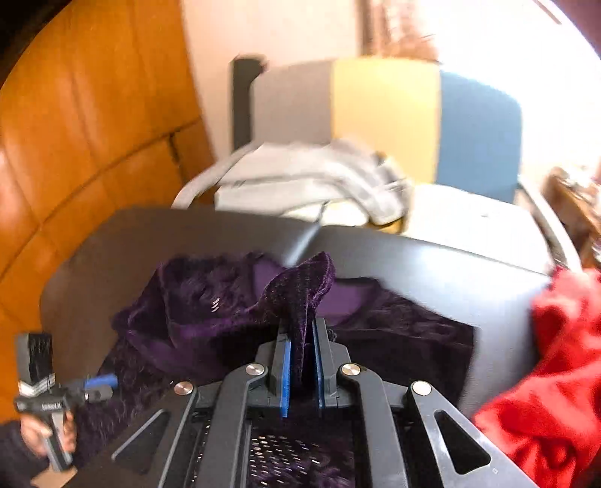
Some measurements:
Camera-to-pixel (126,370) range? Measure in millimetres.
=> 231
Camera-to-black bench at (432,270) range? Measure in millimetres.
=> 307
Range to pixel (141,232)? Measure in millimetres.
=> 511
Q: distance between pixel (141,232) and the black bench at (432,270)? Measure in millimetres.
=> 658
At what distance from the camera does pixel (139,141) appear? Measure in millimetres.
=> 824
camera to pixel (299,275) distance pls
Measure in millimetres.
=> 135
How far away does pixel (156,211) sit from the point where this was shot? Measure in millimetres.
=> 589
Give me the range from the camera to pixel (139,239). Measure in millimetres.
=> 488
